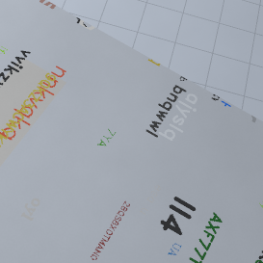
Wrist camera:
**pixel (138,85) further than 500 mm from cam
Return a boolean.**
False

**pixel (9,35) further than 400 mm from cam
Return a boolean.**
False

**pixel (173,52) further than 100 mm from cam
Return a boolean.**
True

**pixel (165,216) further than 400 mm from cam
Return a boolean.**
False

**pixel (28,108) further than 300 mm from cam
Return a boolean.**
False

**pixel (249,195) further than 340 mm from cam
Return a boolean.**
False

